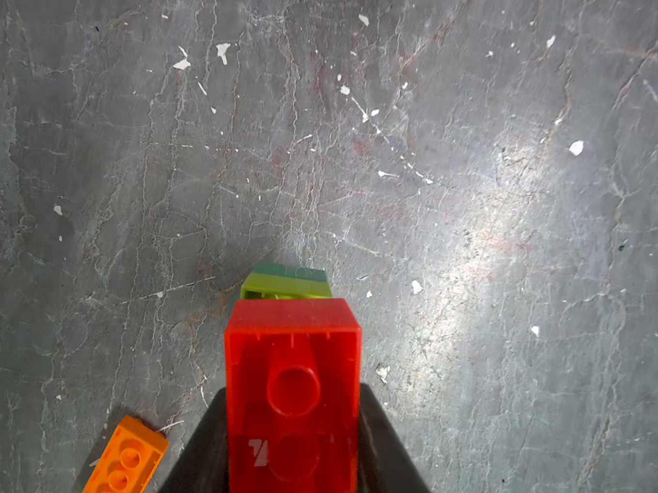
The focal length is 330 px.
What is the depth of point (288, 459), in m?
0.074
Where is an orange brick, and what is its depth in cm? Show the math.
Position in the image: (134, 452)
Edges: (96, 464), (144, 490)
Size in the image = √((144 − 96)² + (490 − 464)²) = 55 px
Physical size ≈ 3.2 cm
Distance from the camera = focal length × physical size ÷ size in the image = 330 × 3.2 ÷ 55 = 19.2 cm
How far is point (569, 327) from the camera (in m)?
0.185
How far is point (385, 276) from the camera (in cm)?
18.9
